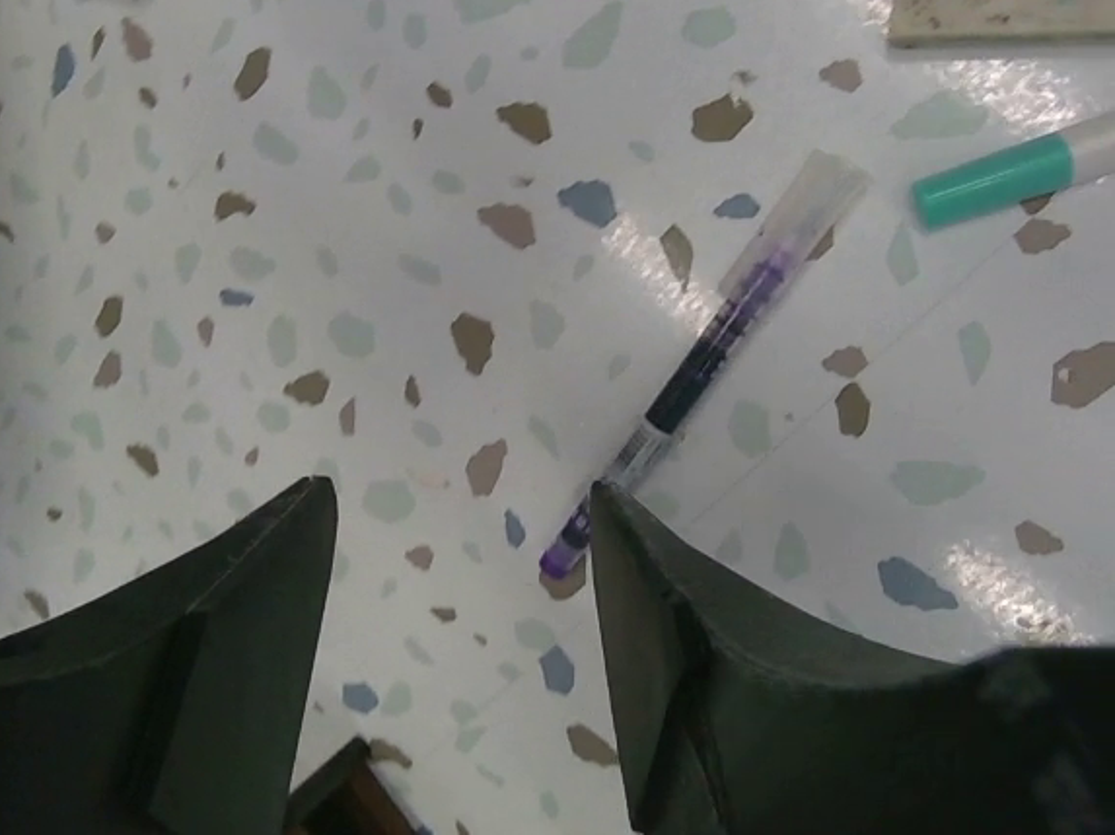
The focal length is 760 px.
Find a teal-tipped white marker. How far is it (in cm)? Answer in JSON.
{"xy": [1065, 158], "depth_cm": 16.4}
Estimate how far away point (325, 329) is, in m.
0.27
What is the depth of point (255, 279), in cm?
27.7
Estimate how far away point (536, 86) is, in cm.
22.5
